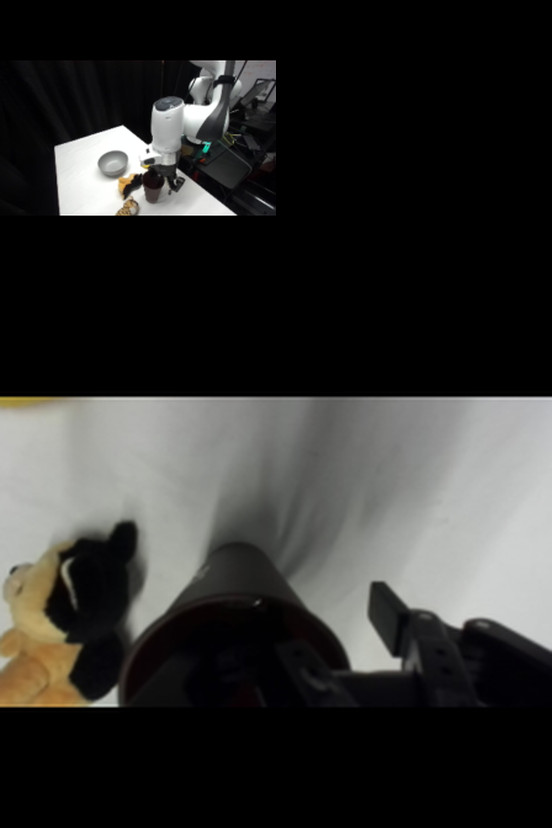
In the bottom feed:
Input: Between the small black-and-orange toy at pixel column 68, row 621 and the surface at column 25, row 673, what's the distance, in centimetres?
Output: They're about 4.9 cm apart.
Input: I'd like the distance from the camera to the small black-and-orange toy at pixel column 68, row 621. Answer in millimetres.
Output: Roughly 172 mm from the viewpoint.
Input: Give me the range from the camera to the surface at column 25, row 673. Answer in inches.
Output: 7.2 in from the camera.
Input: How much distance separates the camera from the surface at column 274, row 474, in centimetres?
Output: Approximately 22.0 cm.
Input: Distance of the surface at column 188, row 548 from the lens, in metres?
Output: Depth: 0.231 m.
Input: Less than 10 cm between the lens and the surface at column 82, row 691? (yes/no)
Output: No
